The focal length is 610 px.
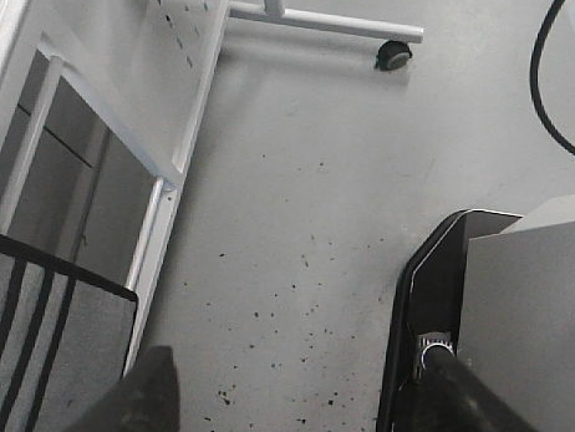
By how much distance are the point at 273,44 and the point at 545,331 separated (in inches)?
32.09

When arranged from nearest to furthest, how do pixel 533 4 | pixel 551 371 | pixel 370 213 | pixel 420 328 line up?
pixel 551 371 < pixel 420 328 < pixel 370 213 < pixel 533 4

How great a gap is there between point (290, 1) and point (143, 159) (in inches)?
29.07

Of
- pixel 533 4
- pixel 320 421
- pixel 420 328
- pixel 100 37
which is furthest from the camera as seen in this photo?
pixel 533 4

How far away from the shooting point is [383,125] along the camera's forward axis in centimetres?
117.7

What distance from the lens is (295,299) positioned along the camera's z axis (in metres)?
1.10

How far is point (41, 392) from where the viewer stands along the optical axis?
0.50 meters

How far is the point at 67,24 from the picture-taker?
447mm

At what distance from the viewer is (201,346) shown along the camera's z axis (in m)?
1.09

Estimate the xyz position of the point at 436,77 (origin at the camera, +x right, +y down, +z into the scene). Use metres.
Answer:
(0.291, -0.270, 1.197)

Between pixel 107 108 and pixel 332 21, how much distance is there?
2.365 ft

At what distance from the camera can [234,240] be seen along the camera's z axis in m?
1.14

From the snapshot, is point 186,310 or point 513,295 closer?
point 513,295

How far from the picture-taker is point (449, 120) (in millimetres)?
1172

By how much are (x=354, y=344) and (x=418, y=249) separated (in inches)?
7.90

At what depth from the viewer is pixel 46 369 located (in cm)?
49.8

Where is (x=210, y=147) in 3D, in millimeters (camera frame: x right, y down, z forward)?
(-148, -133, 1192)

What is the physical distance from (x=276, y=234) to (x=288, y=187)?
3.70 inches

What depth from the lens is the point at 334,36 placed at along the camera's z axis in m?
1.24

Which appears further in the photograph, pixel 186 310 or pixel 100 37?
pixel 186 310

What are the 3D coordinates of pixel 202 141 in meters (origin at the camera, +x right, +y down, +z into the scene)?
(-0.166, -0.145, 1.197)

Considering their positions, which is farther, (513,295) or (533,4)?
(533,4)

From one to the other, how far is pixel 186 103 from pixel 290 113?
46.5cm
